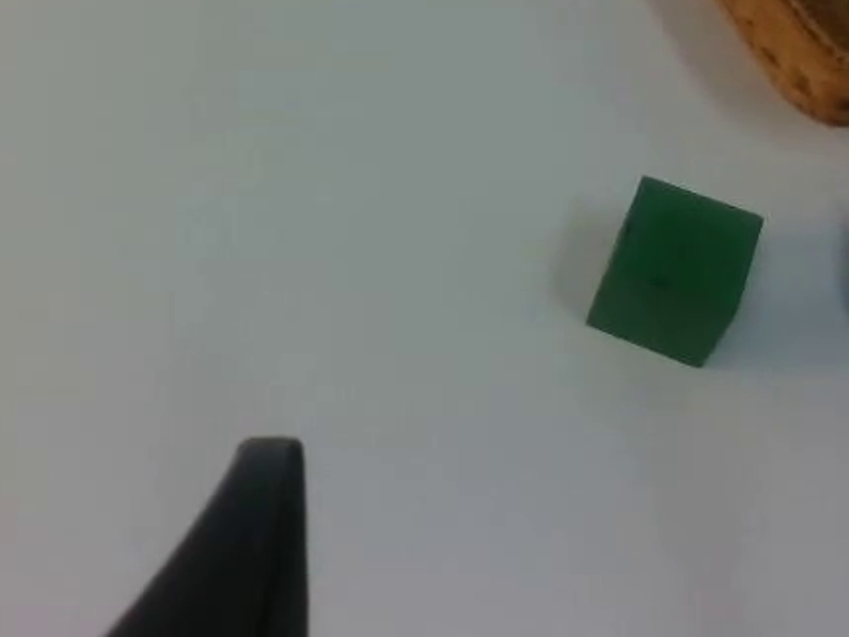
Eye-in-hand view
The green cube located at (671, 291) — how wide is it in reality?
1.9 in
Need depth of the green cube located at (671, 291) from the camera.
18.2 in
